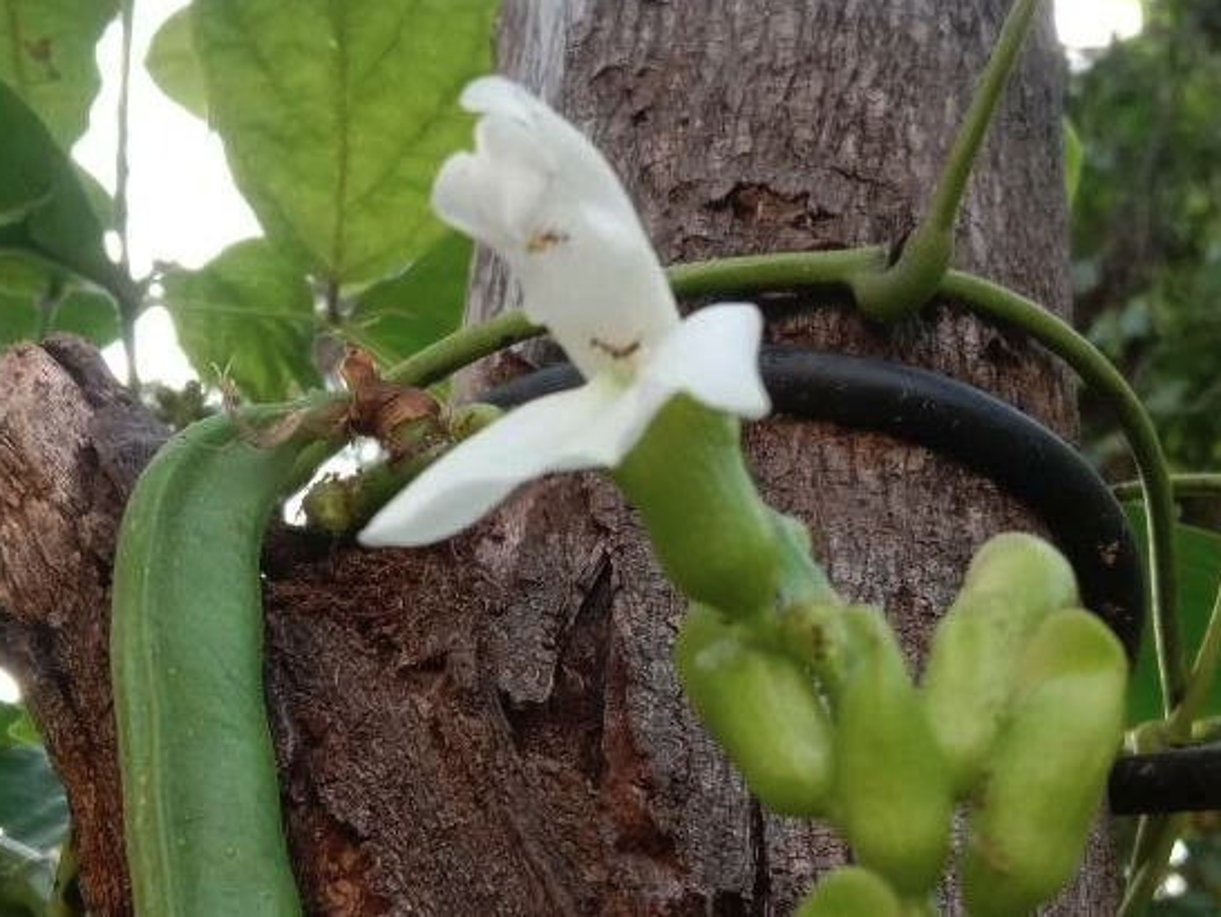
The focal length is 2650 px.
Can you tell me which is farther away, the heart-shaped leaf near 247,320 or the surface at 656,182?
The heart-shaped leaf near 247,320.
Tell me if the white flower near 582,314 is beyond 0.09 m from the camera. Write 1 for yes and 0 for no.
1
